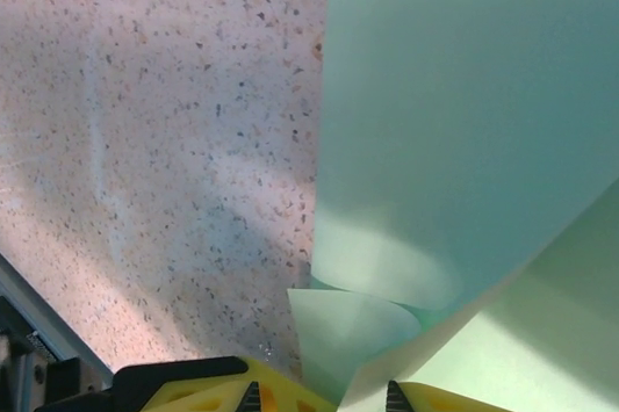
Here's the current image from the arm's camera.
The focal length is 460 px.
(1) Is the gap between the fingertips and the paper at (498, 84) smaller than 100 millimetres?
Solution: yes
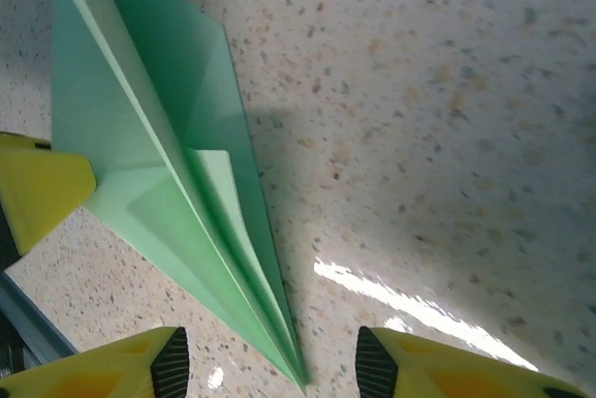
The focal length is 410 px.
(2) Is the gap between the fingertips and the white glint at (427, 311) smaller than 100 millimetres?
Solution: yes
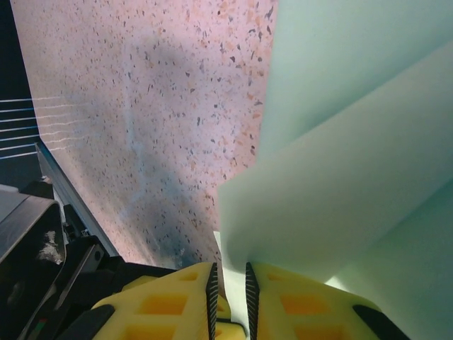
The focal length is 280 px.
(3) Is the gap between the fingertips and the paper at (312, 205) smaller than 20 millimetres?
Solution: no
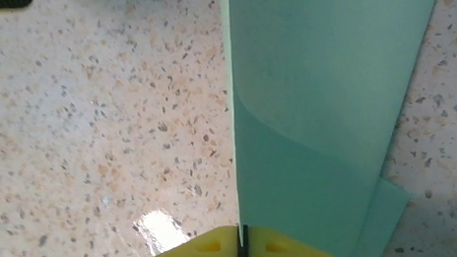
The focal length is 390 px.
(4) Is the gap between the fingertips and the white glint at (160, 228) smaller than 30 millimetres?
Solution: no
